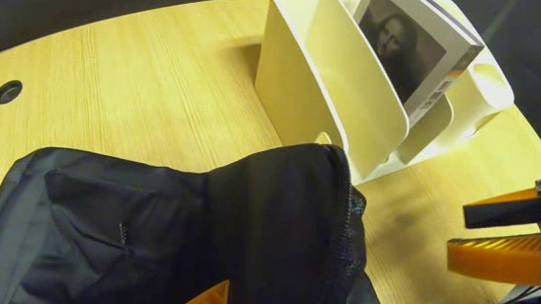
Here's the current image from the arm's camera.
how far is it the black bag at (83,258) to point (32,109)
Use inches. No need to be exact. Number only.
=> 12
What distance separates the black bag at (83,258) from the camera? Use inches. No need to be exact. Number only.
=> 9
How far does point (336,44) sit from point (164,14)? Use inches. No need to be exact. Number only.
=> 14
For this image, is point (415,164) less than 42 inches away from the camera?
=> yes
Need depth of point (25,266) from the camera. Use inches. No need to be exact. Number only.
=> 8
Give me the depth of point (123,248). Use inches. No need to be exact. Number only.
=> 10
